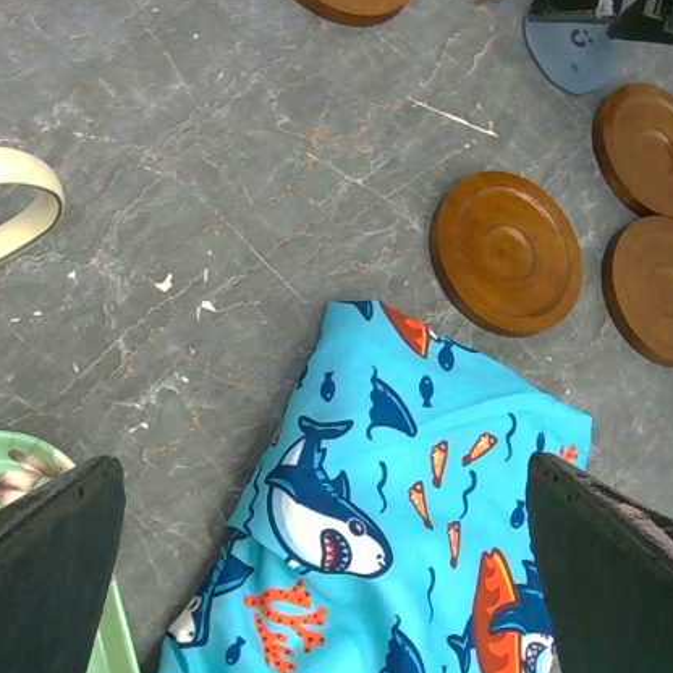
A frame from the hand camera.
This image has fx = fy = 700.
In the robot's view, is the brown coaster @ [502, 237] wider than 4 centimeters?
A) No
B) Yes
B
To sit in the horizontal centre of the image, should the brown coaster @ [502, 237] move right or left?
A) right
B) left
B
